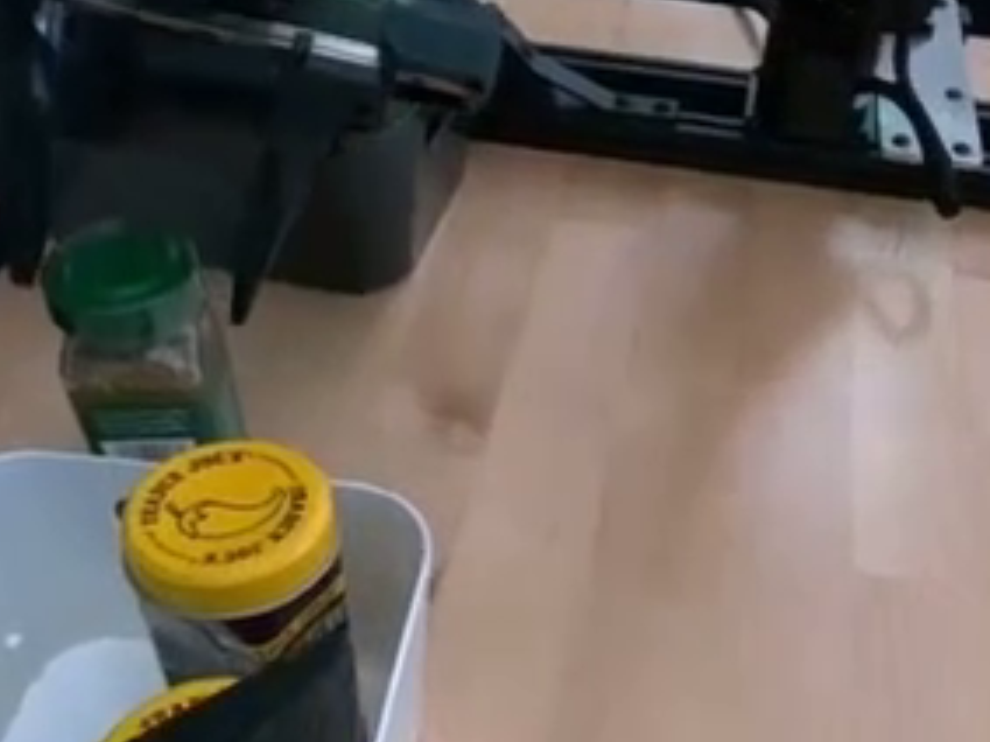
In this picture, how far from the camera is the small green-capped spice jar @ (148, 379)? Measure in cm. roughly 34.3 centimeters
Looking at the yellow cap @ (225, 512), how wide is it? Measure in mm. roughly 48 millimeters
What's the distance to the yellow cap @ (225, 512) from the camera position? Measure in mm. roughly 262 millimeters
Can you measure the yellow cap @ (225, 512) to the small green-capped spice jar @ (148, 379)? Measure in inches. roughly 4.1 inches
